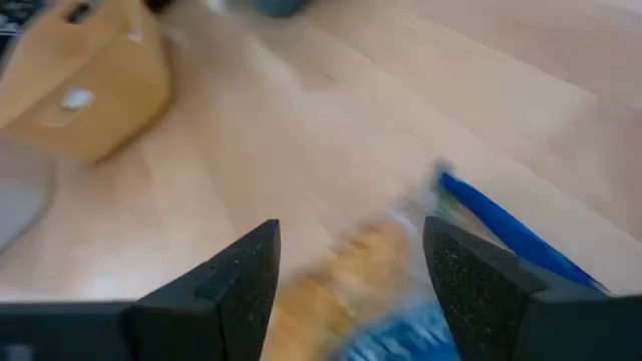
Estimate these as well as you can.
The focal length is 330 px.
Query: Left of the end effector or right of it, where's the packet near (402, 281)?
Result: That's right.
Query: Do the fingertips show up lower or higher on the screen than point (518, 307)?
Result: In the picture, the fingertips appear higher than point (518, 307).
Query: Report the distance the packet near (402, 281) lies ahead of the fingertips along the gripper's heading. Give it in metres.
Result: That'd be 0.026 m.
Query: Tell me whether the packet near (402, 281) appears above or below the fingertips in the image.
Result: The packet near (402, 281) appears below the fingertips in the image.
